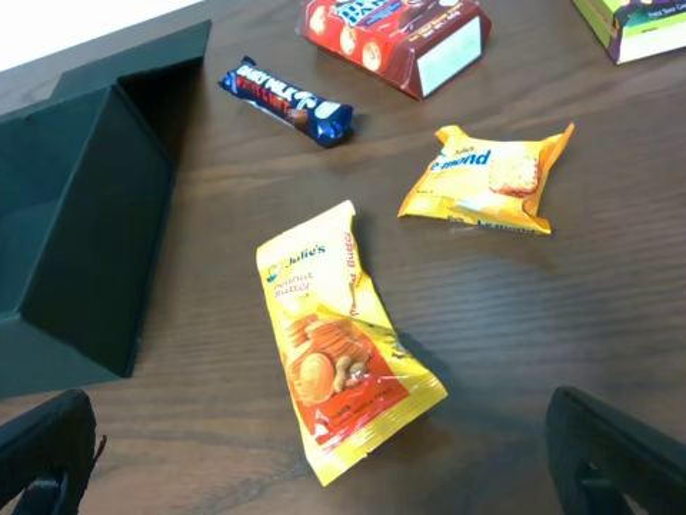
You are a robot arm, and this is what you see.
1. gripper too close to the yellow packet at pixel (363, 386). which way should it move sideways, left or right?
left
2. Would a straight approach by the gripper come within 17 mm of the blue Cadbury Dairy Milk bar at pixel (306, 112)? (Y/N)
N
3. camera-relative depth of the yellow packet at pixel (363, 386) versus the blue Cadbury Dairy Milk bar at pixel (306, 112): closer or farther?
closer
